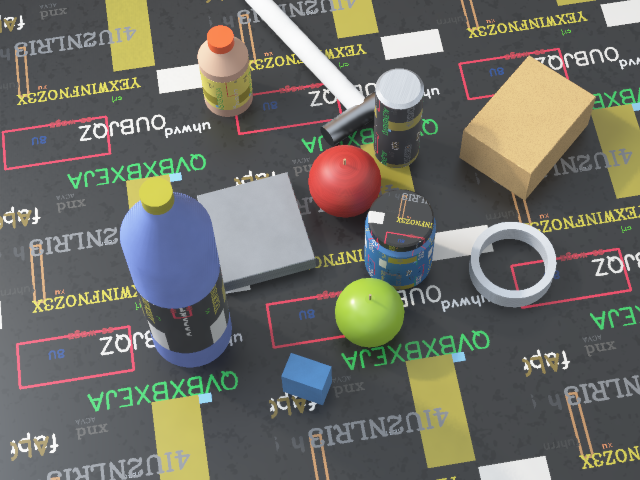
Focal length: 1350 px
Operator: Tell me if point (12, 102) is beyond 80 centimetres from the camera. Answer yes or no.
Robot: Yes.
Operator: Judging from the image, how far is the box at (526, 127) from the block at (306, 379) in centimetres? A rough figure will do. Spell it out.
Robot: Thirty-eight centimetres.
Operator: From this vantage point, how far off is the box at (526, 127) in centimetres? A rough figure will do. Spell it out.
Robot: One hundred fifty-two centimetres.
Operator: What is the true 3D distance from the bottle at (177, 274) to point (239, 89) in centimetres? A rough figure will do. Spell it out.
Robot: Thirty-seven centimetres.
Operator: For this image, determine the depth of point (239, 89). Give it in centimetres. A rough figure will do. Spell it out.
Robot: One hundred fifty-seven centimetres.
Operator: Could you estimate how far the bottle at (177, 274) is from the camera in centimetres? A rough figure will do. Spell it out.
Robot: One hundred twenty-six centimetres.
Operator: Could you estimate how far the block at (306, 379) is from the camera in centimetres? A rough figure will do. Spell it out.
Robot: One hundred forty-one centimetres.
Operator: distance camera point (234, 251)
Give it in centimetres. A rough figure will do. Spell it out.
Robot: One hundred fifty centimetres.
